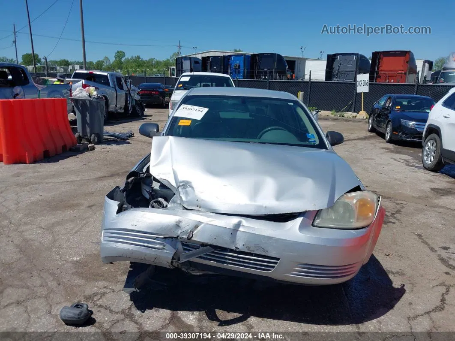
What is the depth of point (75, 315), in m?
2.660
